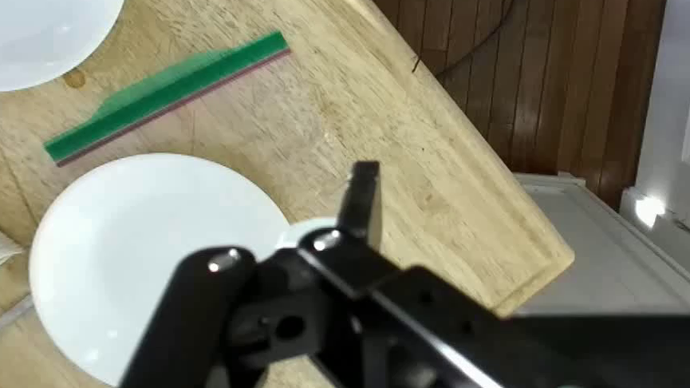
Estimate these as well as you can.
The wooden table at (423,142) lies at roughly forty-one centimetres from the camera.
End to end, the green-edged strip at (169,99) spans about seventeen centimetres.
